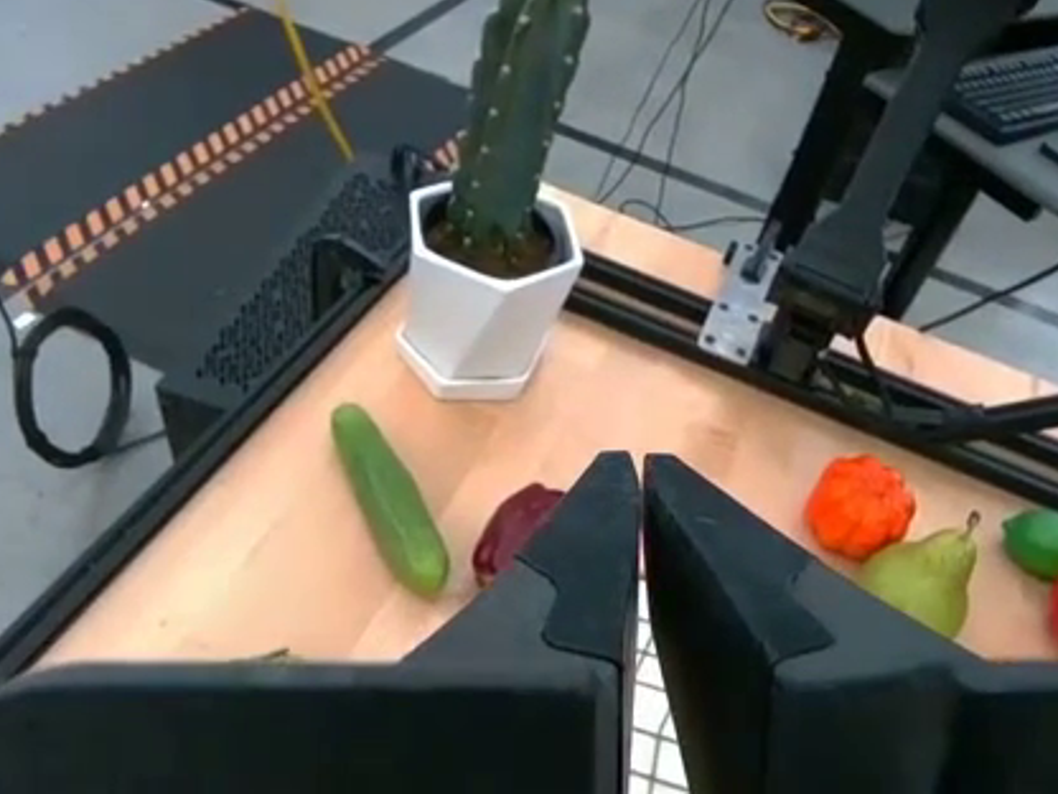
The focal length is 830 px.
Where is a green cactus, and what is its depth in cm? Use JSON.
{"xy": [494, 222], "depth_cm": 60.6}
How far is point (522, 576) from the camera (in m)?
0.07
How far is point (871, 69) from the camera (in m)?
1.19
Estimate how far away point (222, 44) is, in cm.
267.9
